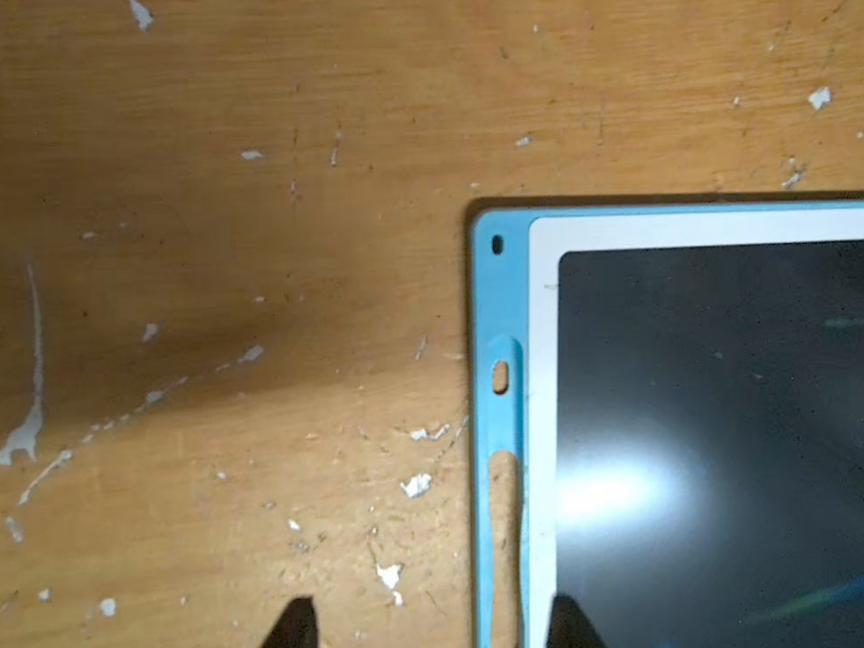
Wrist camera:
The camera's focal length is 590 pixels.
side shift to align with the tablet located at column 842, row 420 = right 13.4 centimeters
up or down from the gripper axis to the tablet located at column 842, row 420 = down
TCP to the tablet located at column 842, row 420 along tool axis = 8.7 centimeters
